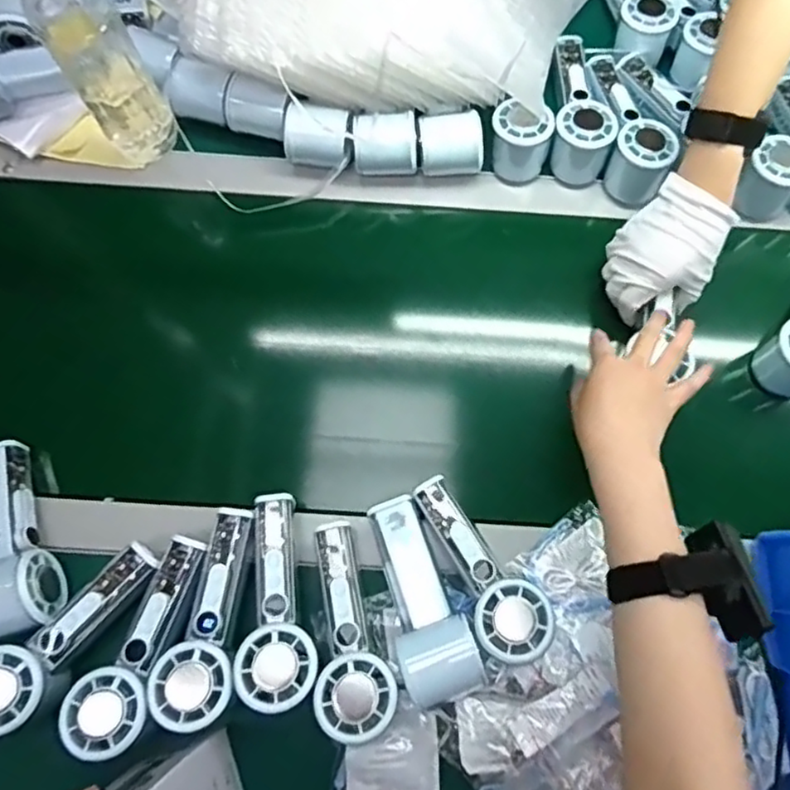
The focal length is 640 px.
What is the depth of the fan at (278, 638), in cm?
49.6
